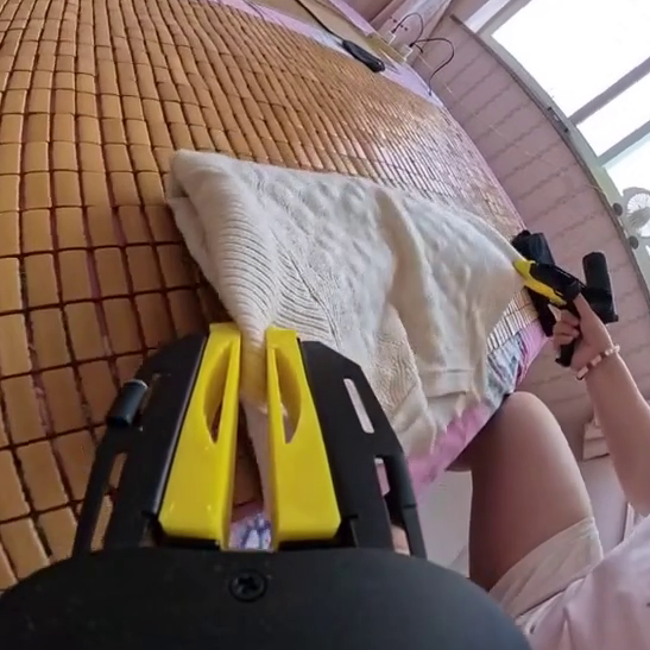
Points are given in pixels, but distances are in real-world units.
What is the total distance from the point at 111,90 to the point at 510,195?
1957mm

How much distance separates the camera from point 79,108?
23.1cm

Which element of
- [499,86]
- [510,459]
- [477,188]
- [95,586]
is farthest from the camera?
[499,86]

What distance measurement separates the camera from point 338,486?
7.0cm

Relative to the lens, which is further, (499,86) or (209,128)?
(499,86)

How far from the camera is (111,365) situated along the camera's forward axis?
0.622 ft

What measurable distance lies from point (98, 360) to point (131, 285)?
2.43 inches

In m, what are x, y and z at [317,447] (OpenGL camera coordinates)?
(-0.001, -0.029, -0.078)

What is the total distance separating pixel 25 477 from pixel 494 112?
2.25m

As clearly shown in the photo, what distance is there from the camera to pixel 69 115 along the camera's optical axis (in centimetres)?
22.1

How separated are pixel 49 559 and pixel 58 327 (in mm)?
147

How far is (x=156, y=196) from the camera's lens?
0.838 feet

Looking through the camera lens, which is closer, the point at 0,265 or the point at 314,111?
the point at 0,265

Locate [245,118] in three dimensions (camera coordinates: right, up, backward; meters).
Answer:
(-0.096, 0.276, -0.388)

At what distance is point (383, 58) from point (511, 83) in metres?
0.95

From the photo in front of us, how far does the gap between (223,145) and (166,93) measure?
105 mm

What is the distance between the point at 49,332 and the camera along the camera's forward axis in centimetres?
16.6

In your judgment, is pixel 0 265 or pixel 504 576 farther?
pixel 504 576

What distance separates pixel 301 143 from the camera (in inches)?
17.43

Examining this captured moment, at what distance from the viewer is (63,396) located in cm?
16.1

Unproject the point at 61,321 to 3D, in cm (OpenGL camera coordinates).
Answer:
(-17.0, 0.2, -17.3)

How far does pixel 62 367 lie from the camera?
0.17 metres

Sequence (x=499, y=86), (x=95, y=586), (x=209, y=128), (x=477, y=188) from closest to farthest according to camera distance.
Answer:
(x=95, y=586)
(x=209, y=128)
(x=477, y=188)
(x=499, y=86)
